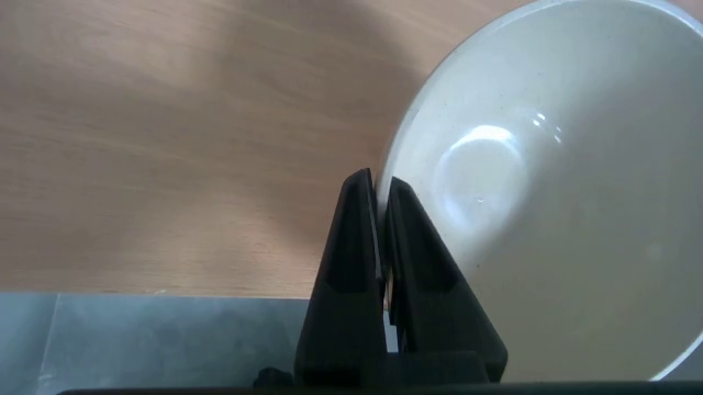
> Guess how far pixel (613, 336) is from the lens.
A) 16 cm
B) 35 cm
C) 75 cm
A
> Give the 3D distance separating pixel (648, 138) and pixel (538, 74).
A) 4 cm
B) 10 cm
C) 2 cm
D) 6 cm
D
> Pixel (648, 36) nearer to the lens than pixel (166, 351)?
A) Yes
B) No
A
